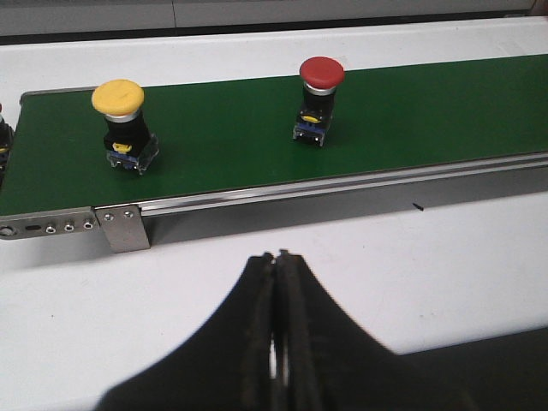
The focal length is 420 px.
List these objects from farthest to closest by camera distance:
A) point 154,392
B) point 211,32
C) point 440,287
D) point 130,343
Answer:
1. point 211,32
2. point 440,287
3. point 130,343
4. point 154,392

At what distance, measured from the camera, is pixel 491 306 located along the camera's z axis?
38.1 cm

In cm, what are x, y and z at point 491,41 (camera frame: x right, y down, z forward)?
(33.5, -22.4, 65.6)

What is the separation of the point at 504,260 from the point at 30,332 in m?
0.431

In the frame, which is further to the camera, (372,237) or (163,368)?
(372,237)

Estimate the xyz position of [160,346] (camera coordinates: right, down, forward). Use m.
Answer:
(-0.093, 0.130, 0.345)

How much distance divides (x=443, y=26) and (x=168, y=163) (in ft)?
1.728

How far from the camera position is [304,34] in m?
0.640

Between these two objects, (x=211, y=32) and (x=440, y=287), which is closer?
(x=440, y=287)

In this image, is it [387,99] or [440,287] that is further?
[387,99]

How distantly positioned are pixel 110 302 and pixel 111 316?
0.042 feet

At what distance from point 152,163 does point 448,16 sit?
1.847 ft

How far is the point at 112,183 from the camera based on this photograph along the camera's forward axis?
35.7cm

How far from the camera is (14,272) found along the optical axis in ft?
1.236

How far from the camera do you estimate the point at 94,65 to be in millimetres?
564

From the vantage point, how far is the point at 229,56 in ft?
1.948

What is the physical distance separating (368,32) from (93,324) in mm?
551

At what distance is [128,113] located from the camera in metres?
0.317

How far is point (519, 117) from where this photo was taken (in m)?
0.438

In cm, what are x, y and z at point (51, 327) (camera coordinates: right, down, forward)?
(-18.4, 11.6, 34.9)

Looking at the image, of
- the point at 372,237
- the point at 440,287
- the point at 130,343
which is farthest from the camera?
the point at 372,237

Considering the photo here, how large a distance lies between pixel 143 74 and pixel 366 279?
389 millimetres

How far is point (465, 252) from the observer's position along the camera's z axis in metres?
0.414
